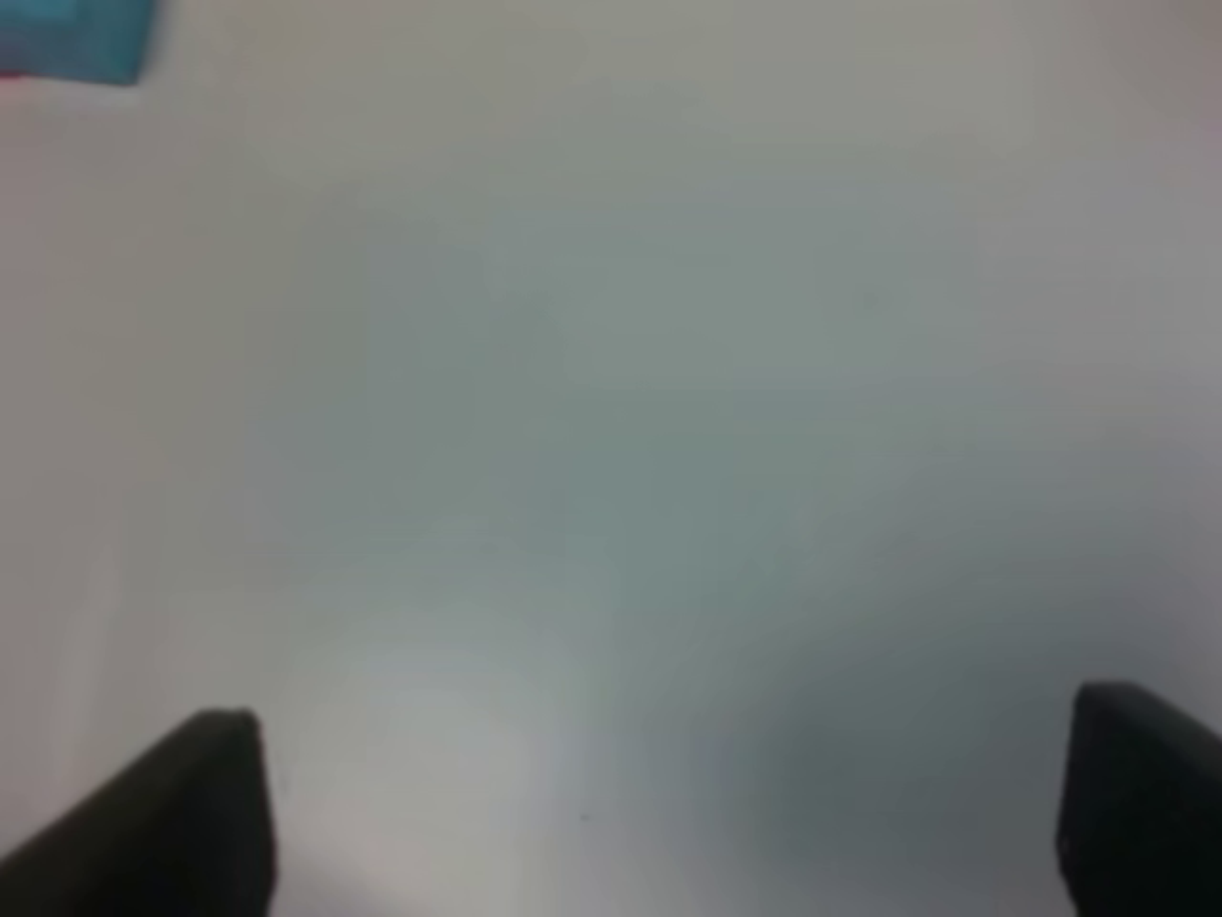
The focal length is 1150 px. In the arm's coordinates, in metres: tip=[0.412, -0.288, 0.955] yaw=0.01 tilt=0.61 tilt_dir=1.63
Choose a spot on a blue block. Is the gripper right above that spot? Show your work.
Blue block: pixel (65, 39)
Where the gripper would land: (650, 737)
Error right in the picture ≈ -0.169 m
Error up in the picture ≈ 0.204 m
Picture right, in the arm's axes = (cos(yaw), sin(yaw)) = (cos(0.01), sin(0.01)) = (1.000, 0.010)
Picture up, in the arm's axes = (-sin(yaw), cos(yaw)) = (-0.010, 1.000)
Move = error right × picture right + error up × picture up = -0.169 × (1.000, 0.010) + 0.204 × (-0.010, 1.000) = (-0.171, 0.202) m
Target = tip + move = (0.412, -0.288) + (-0.171, 0.202) = (0.241, -0.086) m
Length of the move = √((-0.171)² + 0.202²) = 0.265 m
Lined up (within 0.02 m)? 0.265 ≥ 0.02, so no
